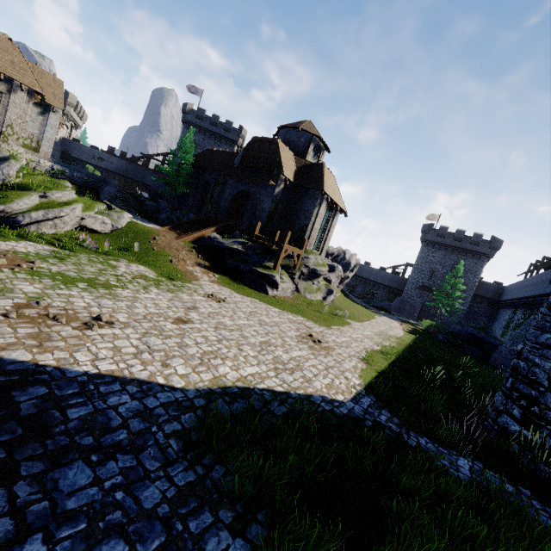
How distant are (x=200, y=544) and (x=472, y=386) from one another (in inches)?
666

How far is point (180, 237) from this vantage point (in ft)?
68.1

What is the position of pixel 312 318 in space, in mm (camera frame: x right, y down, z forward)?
(2328, 2712, 17531)

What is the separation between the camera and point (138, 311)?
8.97 m

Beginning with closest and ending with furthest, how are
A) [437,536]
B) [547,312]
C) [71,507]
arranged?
[71,507], [437,536], [547,312]

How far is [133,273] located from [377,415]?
11957mm

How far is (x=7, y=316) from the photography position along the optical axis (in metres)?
6.05

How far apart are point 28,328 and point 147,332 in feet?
8.26

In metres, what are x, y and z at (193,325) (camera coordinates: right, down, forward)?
(-2.80, 1.71, 9.37)

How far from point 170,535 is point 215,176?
34.3 metres

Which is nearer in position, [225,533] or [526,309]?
[225,533]

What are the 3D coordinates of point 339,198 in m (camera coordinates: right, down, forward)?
(6.96, -8.36, 29.91)

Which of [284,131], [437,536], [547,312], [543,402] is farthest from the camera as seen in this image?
[284,131]

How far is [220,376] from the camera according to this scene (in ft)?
23.1

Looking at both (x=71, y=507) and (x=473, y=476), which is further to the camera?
(x=473, y=476)

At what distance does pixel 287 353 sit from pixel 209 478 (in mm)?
5694

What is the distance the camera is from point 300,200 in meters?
27.0

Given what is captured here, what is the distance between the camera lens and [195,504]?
3.89 m

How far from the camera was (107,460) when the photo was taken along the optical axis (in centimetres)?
398

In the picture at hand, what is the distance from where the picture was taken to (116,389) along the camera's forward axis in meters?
5.15

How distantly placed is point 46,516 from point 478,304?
57840 mm

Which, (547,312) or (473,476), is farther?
(547,312)

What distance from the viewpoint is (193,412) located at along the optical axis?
5477 mm
